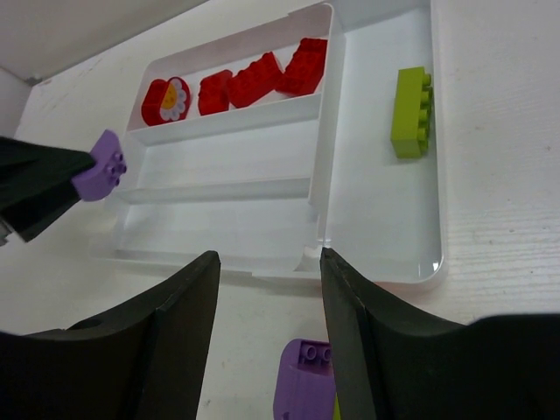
> The white plastic tray at pixel <236, 183> is how far from the red lego at pixel <254, 82>? A rough figure will do.
Roughly 12 cm.
> Guess the length of the red lego at pixel <254, 82>. A rough figure will do.
I make the red lego at pixel <254, 82> about 6 cm.
> Depth comparison between the white plastic tray and the red lego at pixel <254, 82>: which is farther?
Farther: the red lego
